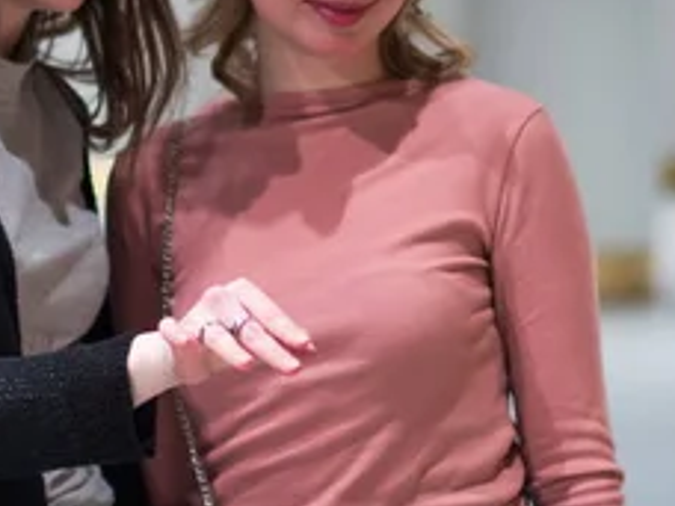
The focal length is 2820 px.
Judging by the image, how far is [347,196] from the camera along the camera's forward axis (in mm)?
2698

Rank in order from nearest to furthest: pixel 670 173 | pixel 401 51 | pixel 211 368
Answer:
pixel 211 368 < pixel 401 51 < pixel 670 173

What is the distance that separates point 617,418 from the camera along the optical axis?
9.22 meters

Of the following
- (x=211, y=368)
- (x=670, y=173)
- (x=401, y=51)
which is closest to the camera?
(x=211, y=368)

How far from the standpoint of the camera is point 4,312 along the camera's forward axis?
8.27ft

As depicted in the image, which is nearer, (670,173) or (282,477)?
(282,477)

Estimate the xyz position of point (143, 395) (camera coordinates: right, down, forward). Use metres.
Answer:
(-0.16, 0.12, 2.38)

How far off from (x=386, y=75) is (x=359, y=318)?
286mm

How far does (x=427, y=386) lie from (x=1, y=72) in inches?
19.5

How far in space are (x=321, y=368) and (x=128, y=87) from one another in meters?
0.39

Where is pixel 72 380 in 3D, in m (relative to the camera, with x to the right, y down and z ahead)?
(-0.22, 0.11, 2.36)

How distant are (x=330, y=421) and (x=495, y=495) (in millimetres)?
175

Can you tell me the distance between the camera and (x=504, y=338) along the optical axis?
2.69 meters

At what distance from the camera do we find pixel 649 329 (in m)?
11.5

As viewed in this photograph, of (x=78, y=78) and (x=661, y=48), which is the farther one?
(x=661, y=48)

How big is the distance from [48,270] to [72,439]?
30 centimetres

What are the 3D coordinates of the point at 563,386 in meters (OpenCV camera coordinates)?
(0.21, 0.13, 2.65)

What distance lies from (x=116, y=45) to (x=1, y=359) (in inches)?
21.3

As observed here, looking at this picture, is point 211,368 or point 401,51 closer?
point 211,368

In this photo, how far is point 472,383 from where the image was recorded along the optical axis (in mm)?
2662

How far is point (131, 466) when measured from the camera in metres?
2.76

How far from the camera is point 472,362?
8.71 feet

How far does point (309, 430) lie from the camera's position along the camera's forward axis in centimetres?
266
